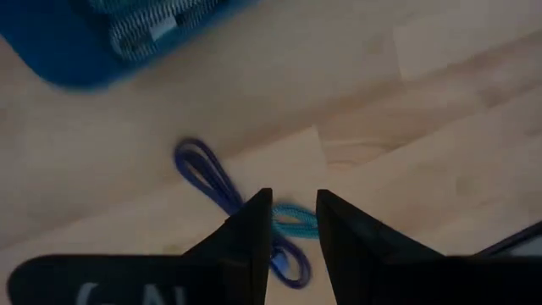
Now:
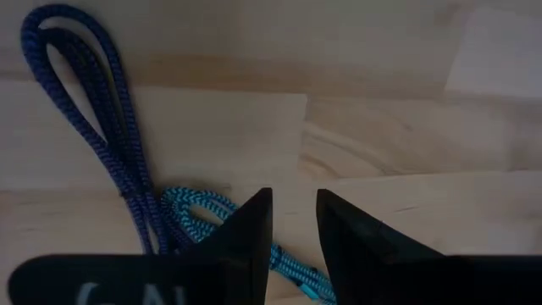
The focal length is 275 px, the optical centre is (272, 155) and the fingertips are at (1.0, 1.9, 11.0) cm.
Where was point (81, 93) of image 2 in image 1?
[202, 177]
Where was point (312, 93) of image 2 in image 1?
[317, 124]
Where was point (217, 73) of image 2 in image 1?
[260, 136]
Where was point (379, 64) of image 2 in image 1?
[349, 88]
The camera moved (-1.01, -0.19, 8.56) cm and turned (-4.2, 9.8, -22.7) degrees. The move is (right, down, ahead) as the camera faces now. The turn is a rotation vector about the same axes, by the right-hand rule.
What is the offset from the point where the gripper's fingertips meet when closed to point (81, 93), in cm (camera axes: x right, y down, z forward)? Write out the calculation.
In image 1: (202, 177)
Lens distortion: small
With the camera's turn undone = (202, 177) rotated by (4.2, -9.8, 22.7) degrees = (151, 118)
Disparity in x = 151 - 81 = 70 px
Pixels from centre = 151 - 272 = -121 px
Depth = (focal length * move right - pixels from centre * move ahead) / disparity = (275 * (-1.01) - (-121) * 8.56) / 70 = (-277.75 - (-1035.76)) / 70 = 758.01 / 70 = 10.8 cm
Right of the camera = (x - centre x) * depth / focal length = (81 - 272) * 10.8 / 275 = -7.5 cm
Down from the camera = (y - centre y) * depth / focal length = (93 - 155) * 10.8 / 275 = -2.4 cm
From the fingertips = (right, down, depth) - fingertips = (-7.5, -2.4, 10.8) - (1.0, 1.9, 11.0) = (-8.5, -4.3, -0.2) cm
Between the fingers? no
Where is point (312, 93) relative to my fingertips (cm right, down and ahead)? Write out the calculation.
In image 1: (317, 124)
Lens distortion: small
With the camera's turn undone = (317, 124) rotated by (4.2, -9.8, 22.7) degrees = (283, 115)
Disparity in x = 283 - 312 = -29 px
Pixels from centre = 283 - 272 = 11 px
Depth = (focal length * move right - pixels from centre * move ahead) / disparity = (275 * (-1.01) - 11 * 8.56) / (-29) = (-277.75 - 94.16) / (-29) = -371.91 / (-29) = 12.8 cm
Right of the camera = (x - centre x) * depth / focal length = (312 - 272) * 12.8 / 275 = 1.9 cm
Down from the camera = (y - centre y) * depth / focal length = (93 - 155) * 12.8 / 275 = -2.9 cm
From the fingertips = (right, down, depth) - fingertips = (1.9, -2.9, 12.8) - (1.0, 1.9, 11.0) = (0.9, -4.8, 1.8) cm
Between the fingers? no
